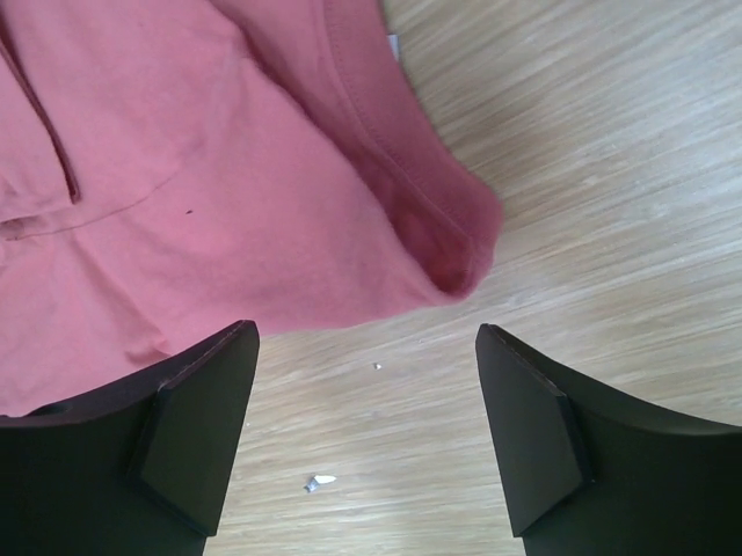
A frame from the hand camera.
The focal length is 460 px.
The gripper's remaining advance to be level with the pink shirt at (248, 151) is 0.102 m.
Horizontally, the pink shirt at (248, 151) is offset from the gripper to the left.
